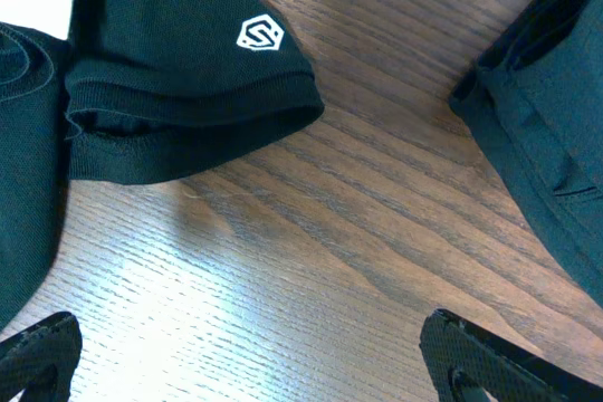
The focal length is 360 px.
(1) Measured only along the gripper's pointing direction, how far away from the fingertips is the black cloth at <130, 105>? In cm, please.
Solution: Approx. 7.3 cm.
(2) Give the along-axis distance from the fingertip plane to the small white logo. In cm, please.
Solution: Estimated 9.2 cm.
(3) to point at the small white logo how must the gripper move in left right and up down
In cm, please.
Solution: Needs 0.4 cm right and 6.9 cm up to point at the small white logo.
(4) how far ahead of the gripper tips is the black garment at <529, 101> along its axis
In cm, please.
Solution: 7.0 cm more.
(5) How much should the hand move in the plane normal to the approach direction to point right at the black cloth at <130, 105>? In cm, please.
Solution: The alignment correction needed for the black cloth at <130, 105> in gripper coordinates is 4.7 cm left and 4.4 cm up.
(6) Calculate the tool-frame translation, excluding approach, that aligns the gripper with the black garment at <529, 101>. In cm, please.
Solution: The alignment correction needed for the black garment at <529, 101> in the gripper's frame is 10.7 cm right and 4.6 cm up.
